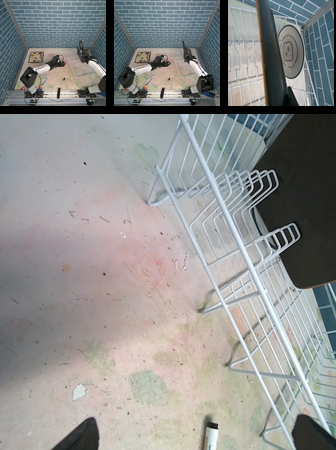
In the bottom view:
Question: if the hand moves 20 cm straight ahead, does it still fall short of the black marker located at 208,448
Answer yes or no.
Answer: no

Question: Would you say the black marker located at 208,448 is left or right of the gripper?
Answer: right

